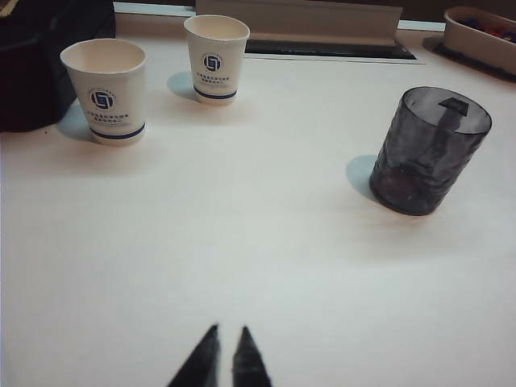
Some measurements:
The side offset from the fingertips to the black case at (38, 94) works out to twenty-two centimetres to the left.
